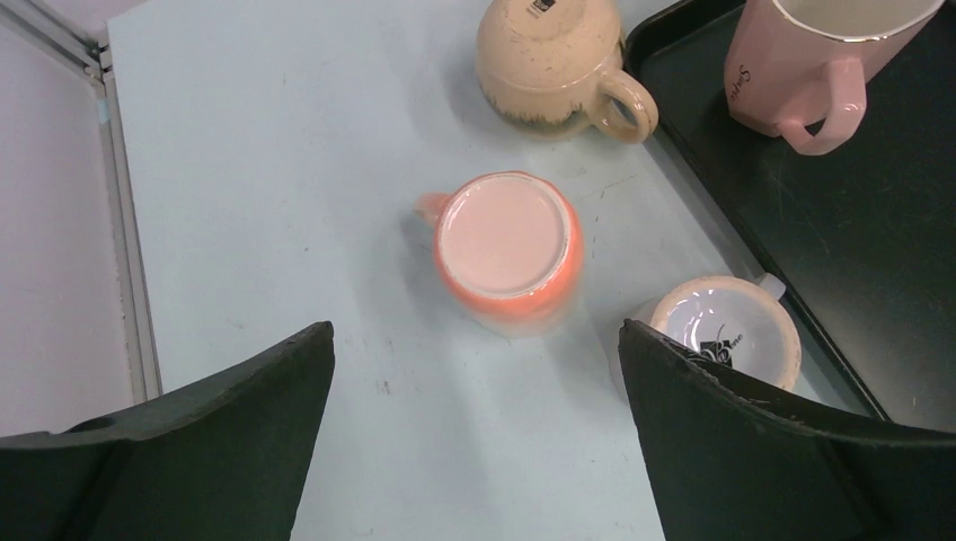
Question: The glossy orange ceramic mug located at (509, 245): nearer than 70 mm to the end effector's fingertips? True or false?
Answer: false

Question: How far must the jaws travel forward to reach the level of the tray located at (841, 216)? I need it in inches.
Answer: 6 in

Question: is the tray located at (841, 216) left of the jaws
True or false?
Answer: false

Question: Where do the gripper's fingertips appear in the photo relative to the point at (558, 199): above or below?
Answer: below

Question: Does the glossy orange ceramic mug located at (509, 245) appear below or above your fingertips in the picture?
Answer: above

